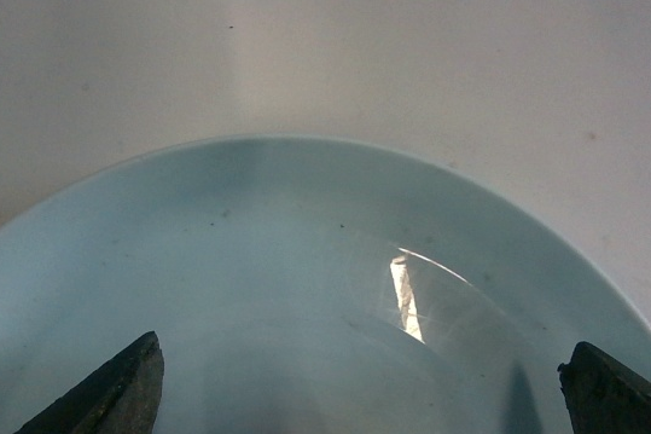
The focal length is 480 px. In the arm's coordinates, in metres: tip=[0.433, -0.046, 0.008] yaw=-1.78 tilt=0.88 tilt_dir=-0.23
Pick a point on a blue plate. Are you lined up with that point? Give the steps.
Blue plate: pixel (288, 255)
Where the gripper would land if it went straight down: (354, 359)
Error right in the picture ~ -0.017 m
Error up in the picture ~ 0.025 m
Picture right, in the arm's axes = (cos(yaw), sin(yaw)) = (cos(-1.78), sin(-1.78)) = (-0.208, -0.978)
Picture up, in the arm's axes = (-sin(yaw), cos(yaw)) = (0.978, -0.208)
Move = error right * picture right + error up * picture up = -0.017 * (-0.208, -0.978) + 0.025 * (0.978, -0.208) = (0.028, 0.011) m
Goal = tip + move = (0.433, -0.046) + (0.028, 0.011) = (0.461, -0.035) m
Length of the move = sqrt(0.028**2 + 0.011**2) = 0.030 m
Lined up (within 0.02 m)? 0.030 >= 0.02, so no
